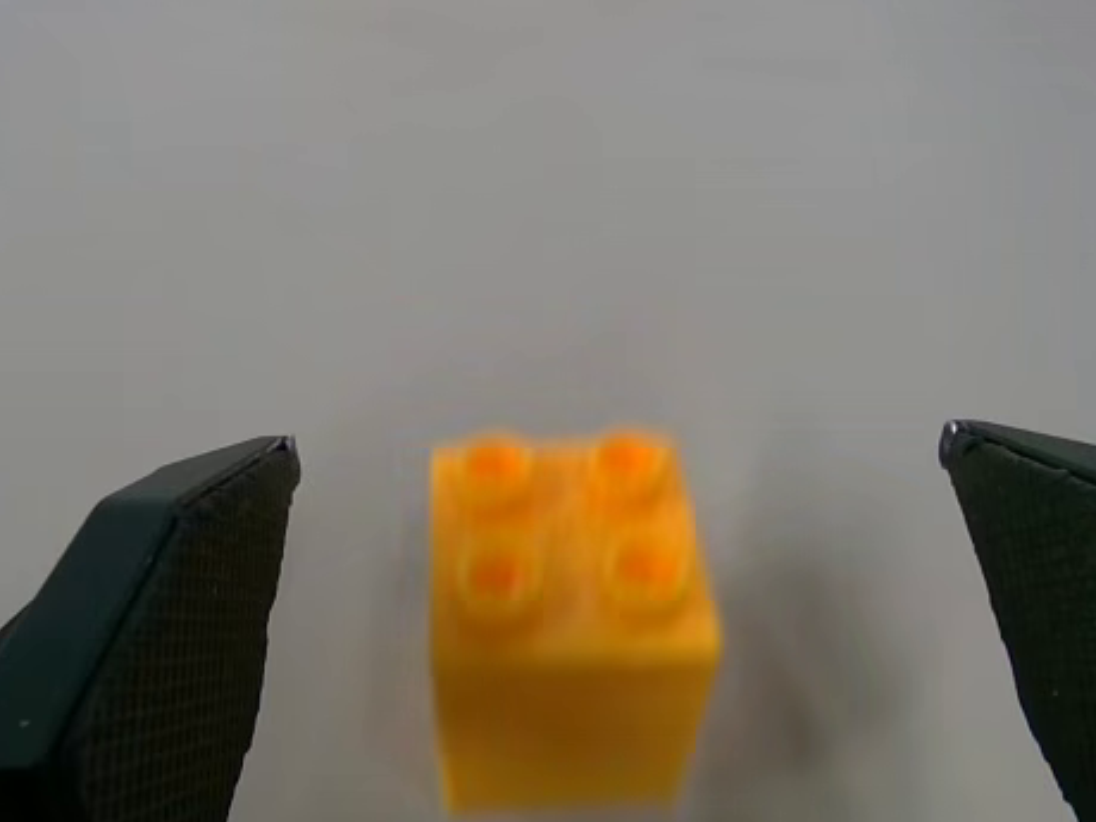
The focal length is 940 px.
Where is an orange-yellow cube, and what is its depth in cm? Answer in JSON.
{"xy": [570, 618], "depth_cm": 10.7}
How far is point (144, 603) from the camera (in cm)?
6.5
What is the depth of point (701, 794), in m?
0.13
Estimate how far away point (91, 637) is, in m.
0.06
